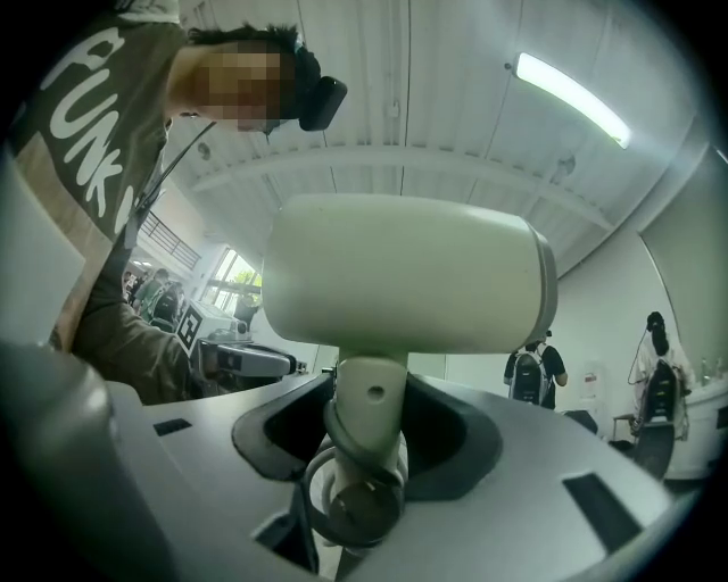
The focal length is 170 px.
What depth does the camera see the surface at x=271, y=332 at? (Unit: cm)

449.6cm

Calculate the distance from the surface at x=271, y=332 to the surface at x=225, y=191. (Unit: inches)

150.5in

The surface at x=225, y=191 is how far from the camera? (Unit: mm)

1793mm

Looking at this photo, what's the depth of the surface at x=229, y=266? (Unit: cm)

587.2cm

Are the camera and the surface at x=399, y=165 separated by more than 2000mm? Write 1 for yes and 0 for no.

0

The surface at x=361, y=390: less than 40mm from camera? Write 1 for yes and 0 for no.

0

